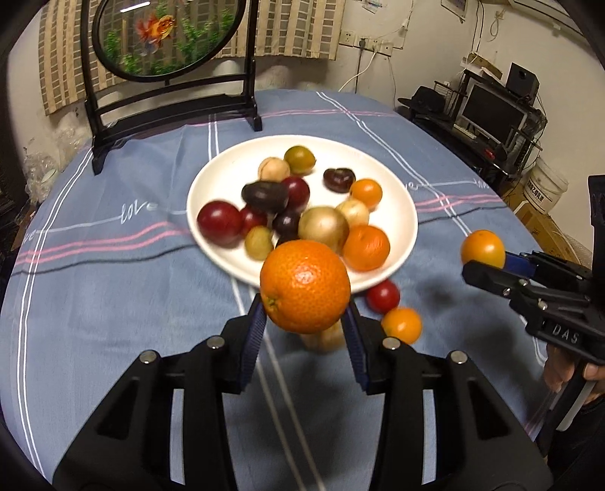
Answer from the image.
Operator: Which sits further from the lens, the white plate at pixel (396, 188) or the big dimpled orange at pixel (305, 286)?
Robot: white plate
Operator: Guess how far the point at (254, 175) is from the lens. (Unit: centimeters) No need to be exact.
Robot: 30
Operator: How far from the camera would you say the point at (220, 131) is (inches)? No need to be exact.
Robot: 16
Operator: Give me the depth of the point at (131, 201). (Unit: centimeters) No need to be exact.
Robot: 24
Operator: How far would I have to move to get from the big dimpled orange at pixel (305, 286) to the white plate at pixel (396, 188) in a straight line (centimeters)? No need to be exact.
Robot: 24
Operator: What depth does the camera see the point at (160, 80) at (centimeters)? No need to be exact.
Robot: 30
